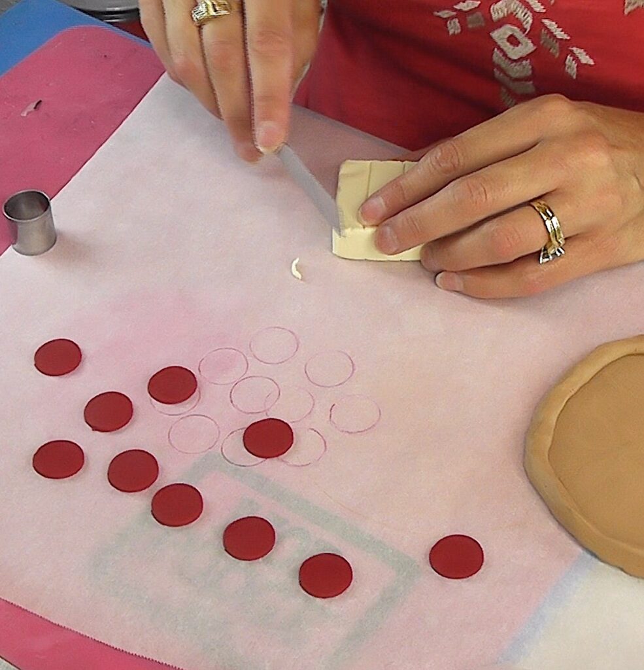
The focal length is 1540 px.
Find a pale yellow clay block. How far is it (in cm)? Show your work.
Location: (352, 201)
Endpoints: (362, 260), (366, 161)
Size in the image = sqrt((366 - 362)^2 + (260 - 161)^2) = 99 px
Actual size: about 4.1 cm
Distance = focal length * actual size / size in the image = 1540 * 4.1 / 99 = 63.8 cm
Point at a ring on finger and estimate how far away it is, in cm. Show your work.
Location: (552, 232)
Endpoints: (542, 200), (555, 258)
Size in the image = sqrt((555 - 542)^2 + (258 - 200)^2) = 59 px
Actual size: about 2.3 cm
Distance = focal length * actual size / size in the image = 1540 * 2.3 / 59 = 60.0 cm
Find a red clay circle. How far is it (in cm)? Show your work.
Location: (456, 557)
Endpoints: (429, 558), (482, 556)
Size in the image = sqrt((482 - 429)^2 + (558 - 556)^2) = 53 px
Actual size: about 1.9 cm
Distance = focal length * actual size / size in the image = 1540 * 1.9 / 53 = 55.2 cm
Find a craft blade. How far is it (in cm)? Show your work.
Location: (310, 187)
Endpoints: (282, 145), (341, 233)
Size in the image = sqrt((341 - 282)^2 + (233 - 145)^2) = 106 px
Actual size: about 4.5 cm
Distance = focal length * actual size / size in the image = 1540 * 4.5 / 106 = 65.4 cm
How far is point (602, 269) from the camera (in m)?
0.631
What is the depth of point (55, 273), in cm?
63.0
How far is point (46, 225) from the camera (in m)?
0.633
